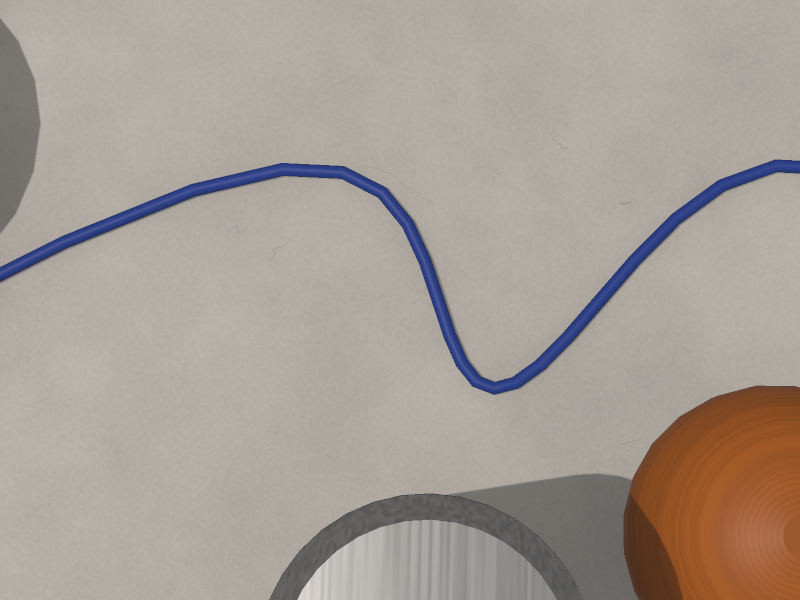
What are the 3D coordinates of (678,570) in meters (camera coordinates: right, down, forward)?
(0.057, 0.055, 0.345)

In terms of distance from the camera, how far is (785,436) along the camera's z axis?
344 mm

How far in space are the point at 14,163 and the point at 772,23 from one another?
0.608 ft

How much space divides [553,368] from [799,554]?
0.08 metres

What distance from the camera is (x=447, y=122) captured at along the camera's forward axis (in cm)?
40.7

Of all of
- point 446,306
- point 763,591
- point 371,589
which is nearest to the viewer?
point 371,589

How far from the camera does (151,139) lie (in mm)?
407

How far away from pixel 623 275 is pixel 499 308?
3.0 cm

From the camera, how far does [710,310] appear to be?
40.2 cm

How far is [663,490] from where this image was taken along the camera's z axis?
351 mm

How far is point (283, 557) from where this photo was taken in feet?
1.29

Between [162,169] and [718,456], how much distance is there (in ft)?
0.49

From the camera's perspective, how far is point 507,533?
0.26 metres

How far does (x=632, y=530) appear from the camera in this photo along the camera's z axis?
360 mm

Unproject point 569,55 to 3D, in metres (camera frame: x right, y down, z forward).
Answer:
(0.041, -0.059, 0.409)

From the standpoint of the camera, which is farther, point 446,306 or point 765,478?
point 446,306

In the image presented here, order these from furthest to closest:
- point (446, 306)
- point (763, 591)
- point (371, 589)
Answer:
point (446, 306)
point (763, 591)
point (371, 589)

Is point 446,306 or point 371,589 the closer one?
point 371,589

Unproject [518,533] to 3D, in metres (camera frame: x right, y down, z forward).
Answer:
(0.018, 0.036, 0.265)

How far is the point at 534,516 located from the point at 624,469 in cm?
2.4

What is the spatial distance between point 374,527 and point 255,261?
150 millimetres

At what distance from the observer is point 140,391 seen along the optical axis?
40.0 centimetres

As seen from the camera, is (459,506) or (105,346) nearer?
(459,506)
